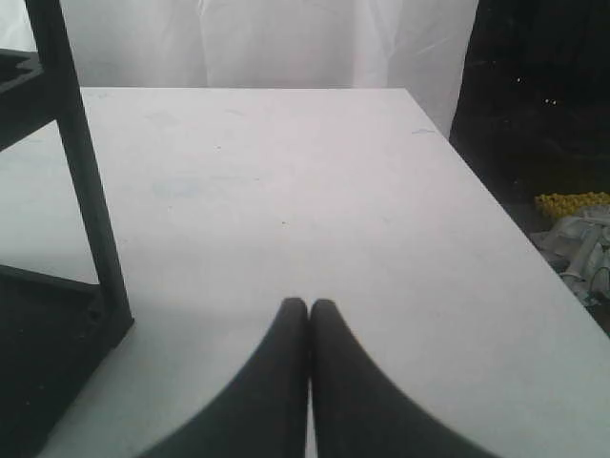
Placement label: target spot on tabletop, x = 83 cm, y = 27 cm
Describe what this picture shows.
A mostly bare white tabletop stretches out in front of two dark gripper fingers, with a black frame-like object on the left, a pale sheet behind, and a yellow bumpy item and some whitish material off to the right.
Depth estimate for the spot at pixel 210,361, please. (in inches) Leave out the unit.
11.9
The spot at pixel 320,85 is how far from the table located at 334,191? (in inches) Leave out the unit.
14.0
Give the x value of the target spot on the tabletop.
The x value of the target spot is 83 cm.
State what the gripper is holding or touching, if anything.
The gripper isn't holding anything.
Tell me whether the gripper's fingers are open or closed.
Closed, or very nearly
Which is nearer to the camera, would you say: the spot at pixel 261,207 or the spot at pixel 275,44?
spot at pixel 261,207
